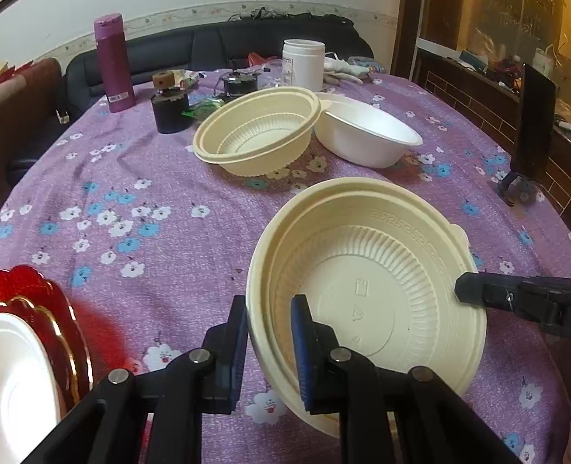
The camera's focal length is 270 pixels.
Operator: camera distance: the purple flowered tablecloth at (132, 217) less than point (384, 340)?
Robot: No.
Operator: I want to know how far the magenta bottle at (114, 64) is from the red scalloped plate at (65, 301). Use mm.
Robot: About 506 millimeters, straight-line.
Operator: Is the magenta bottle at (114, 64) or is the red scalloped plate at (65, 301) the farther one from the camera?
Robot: The magenta bottle, I'd say.
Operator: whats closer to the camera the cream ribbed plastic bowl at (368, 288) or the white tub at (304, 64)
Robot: The cream ribbed plastic bowl is closest.
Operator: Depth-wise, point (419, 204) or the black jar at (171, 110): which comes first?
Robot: Point (419, 204) is nearer.
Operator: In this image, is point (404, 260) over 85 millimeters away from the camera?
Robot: Yes.
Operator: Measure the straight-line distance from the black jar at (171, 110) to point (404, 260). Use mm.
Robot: 363 millimeters or so.
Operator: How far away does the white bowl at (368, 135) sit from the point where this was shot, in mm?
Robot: Its depth is about 247 millimeters.
